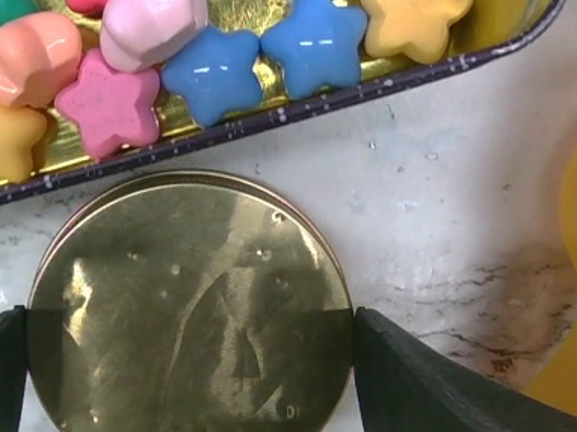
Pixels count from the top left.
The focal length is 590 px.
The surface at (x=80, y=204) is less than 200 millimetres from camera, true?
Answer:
yes
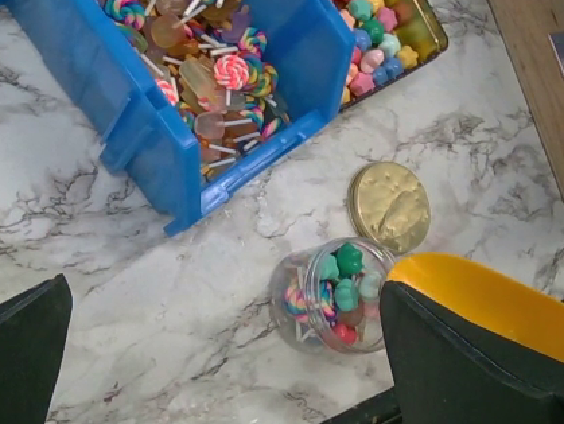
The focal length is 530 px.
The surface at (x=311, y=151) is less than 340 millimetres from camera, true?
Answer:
no
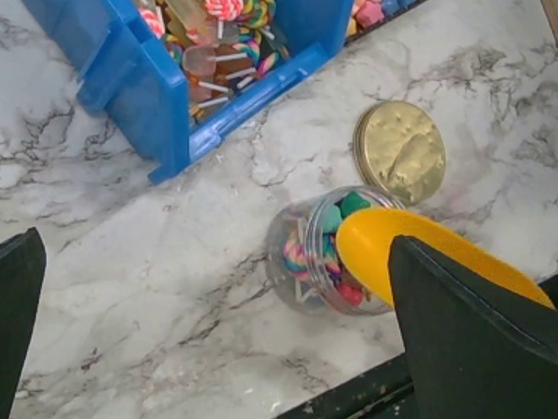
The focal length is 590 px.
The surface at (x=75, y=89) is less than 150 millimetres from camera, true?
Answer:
no
